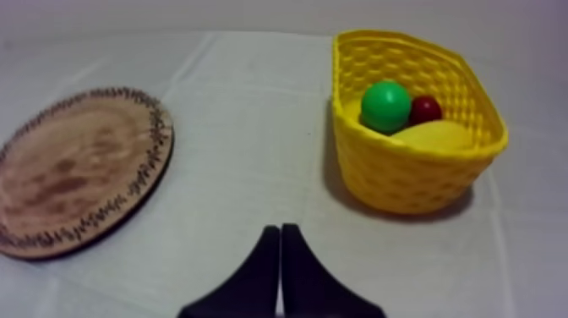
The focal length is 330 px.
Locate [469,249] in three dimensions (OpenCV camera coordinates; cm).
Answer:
(18.0, 9.1, 29.4)

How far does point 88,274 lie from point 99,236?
0.044m

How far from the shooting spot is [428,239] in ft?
0.992

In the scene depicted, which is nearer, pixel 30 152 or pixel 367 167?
pixel 367 167

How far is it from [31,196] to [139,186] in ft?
0.530

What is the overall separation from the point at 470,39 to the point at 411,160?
0.480 metres

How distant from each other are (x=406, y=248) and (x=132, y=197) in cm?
28.0

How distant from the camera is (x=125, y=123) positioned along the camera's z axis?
15.91 inches

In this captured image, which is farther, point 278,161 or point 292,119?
point 292,119

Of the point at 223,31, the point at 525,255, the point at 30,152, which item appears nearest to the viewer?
the point at 525,255

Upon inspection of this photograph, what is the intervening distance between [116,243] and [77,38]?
2.047 ft

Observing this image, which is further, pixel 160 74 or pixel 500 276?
pixel 160 74

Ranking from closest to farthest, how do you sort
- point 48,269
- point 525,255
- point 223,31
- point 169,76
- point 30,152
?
point 48,269
point 525,255
point 30,152
point 169,76
point 223,31

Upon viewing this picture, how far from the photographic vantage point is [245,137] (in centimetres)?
39.7

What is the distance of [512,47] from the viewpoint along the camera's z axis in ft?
1.818

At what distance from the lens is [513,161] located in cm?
38.5

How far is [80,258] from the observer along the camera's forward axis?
0.266 meters

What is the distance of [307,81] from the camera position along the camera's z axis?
1.606ft

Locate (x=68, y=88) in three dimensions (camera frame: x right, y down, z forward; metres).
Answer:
(-0.403, -0.129, 0.479)

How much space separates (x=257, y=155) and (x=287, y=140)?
0.043 metres

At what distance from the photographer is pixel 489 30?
1.790ft

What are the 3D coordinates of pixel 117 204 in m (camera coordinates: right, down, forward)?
(-0.184, 0.046, 0.306)

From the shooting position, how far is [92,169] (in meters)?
0.347
